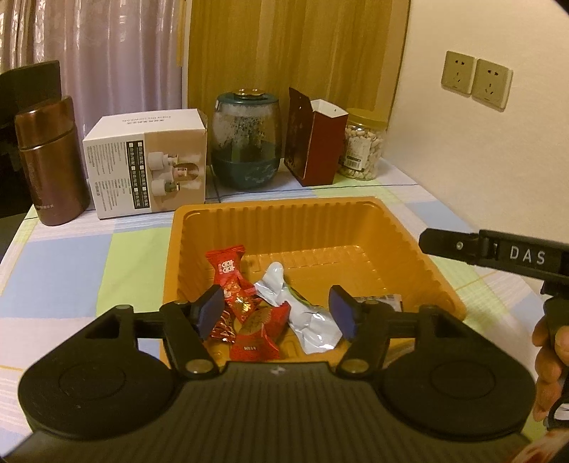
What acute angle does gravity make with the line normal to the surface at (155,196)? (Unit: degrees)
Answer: 89 degrees
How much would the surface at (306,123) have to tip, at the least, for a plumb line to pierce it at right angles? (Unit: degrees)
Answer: 86 degrees
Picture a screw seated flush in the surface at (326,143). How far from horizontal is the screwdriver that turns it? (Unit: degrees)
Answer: 0 degrees
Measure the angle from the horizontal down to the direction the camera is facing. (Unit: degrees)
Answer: 38 degrees
